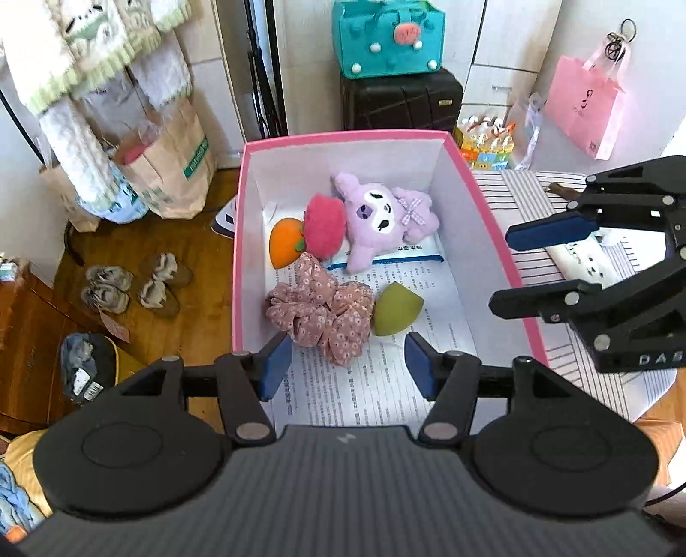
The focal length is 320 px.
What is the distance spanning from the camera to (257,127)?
4.329ft

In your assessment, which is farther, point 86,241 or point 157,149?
point 86,241

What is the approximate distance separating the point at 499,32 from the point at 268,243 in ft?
3.67

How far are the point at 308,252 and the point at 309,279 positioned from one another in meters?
0.03

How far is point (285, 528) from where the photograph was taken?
0.106ft

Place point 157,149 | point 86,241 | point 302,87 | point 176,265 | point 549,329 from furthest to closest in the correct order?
1. point 86,241
2. point 176,265
3. point 302,87
4. point 157,149
5. point 549,329

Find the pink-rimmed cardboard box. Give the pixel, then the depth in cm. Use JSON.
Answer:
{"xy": [489, 214], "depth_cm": 24.4}

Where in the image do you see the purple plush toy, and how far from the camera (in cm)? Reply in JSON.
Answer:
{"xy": [382, 219], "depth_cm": 30.8}

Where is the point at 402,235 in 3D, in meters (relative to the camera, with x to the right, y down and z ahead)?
(0.058, -0.029, 0.322)

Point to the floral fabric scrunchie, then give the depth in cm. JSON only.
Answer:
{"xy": [324, 313], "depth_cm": 26.1}

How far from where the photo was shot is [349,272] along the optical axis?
307 mm

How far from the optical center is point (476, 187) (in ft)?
0.85

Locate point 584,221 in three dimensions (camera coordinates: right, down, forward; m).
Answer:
(0.130, -0.023, 0.138)

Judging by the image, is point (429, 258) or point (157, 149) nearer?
point (429, 258)

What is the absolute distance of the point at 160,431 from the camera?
5.1 cm

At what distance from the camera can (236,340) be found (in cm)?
18.8

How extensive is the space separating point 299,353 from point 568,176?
0.51 meters

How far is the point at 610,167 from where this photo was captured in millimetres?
739

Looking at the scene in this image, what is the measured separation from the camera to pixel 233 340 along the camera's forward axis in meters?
0.19

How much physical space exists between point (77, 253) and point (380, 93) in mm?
1342
